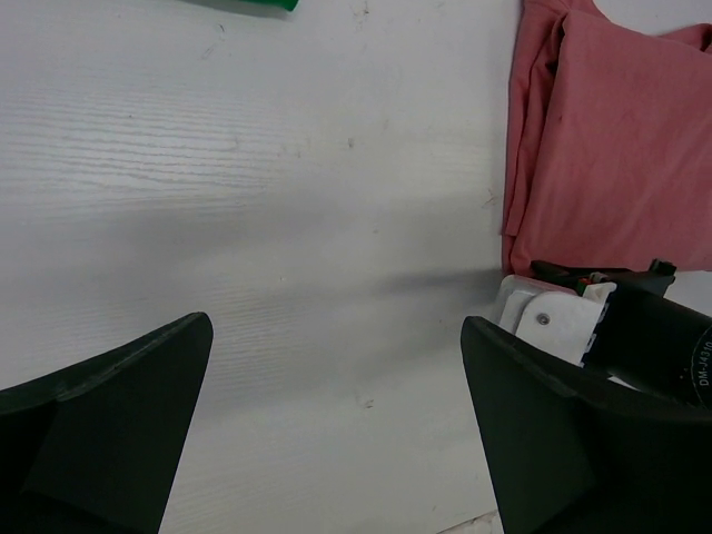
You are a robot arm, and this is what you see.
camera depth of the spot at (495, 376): 11.7 cm
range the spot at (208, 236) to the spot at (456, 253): 18.7 cm
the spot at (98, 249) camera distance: 24.1 cm
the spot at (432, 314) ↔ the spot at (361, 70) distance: 18.4 cm
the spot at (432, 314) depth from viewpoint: 34.1 cm
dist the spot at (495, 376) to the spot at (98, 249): 22.3 cm
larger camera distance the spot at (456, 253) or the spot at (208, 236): The spot at (456, 253)
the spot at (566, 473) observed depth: 8.0 cm
